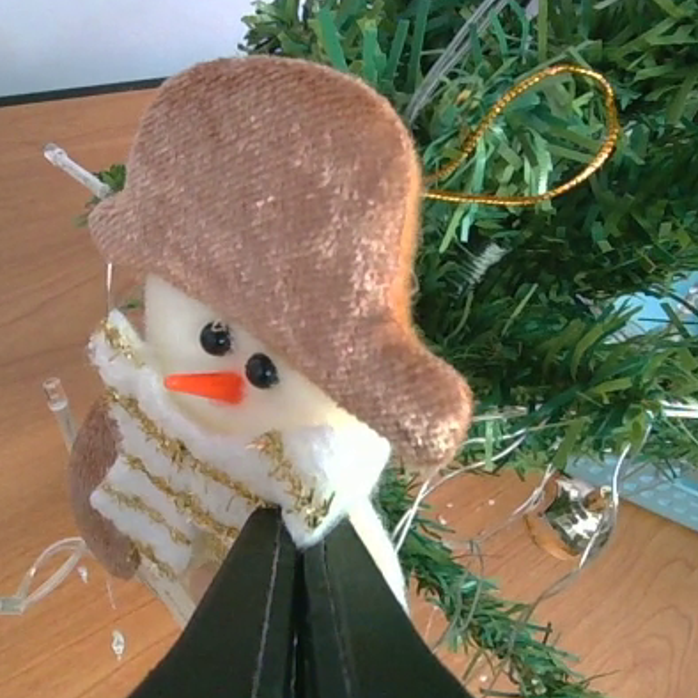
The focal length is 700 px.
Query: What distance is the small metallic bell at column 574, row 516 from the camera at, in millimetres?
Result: 310
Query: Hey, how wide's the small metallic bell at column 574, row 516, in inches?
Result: 1.3
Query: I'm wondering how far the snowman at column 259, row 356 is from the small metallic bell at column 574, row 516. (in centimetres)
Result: 27.3
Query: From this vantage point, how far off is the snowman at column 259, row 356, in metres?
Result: 0.088
